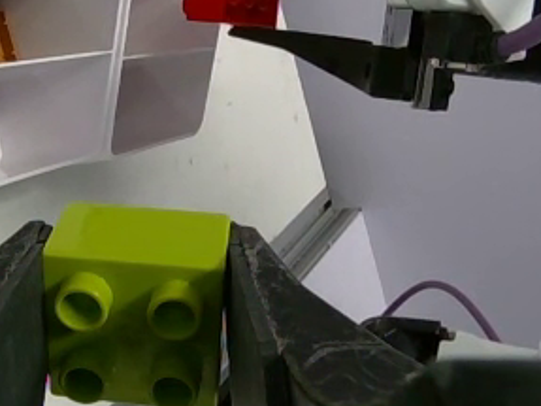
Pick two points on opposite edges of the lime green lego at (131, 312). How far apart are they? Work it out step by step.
True span: about 3.5 cm
Endpoints: (125, 401), (139, 207)
Span in pixels = sqrt((139 - 125)^2 + (401 - 207)^2) = 195 px
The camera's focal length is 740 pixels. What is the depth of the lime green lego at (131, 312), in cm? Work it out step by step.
Depth = focal length * true span / span in pixels = 740 * 3.5 / 195 = 13.3 cm
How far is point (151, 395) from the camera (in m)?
0.129
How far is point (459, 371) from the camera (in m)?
0.038
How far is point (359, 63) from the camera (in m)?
0.312
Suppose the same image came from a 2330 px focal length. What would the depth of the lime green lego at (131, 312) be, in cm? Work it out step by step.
Depth = focal length * true span / span in pixels = 2330 * 3.5 / 195 = 41.8 cm
